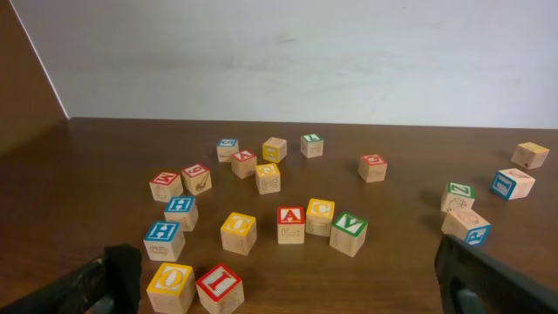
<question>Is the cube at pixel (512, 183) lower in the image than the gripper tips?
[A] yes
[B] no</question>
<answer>[B]</answer>
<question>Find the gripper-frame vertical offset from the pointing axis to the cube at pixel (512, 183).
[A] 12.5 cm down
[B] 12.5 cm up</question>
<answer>[A]</answer>
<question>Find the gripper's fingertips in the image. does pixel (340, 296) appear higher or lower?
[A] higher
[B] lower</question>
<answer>[B]</answer>
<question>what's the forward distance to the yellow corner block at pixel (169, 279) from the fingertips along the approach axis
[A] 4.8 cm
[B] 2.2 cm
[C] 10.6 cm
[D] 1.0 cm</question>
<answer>[C]</answer>
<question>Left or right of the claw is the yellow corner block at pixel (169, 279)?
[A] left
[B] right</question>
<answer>[A]</answer>
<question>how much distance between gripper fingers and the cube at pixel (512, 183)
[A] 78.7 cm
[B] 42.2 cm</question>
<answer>[B]</answer>
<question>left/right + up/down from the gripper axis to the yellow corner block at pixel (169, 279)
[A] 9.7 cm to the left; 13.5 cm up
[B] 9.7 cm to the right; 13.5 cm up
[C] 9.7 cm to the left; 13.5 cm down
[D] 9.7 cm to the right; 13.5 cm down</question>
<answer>[C]</answer>
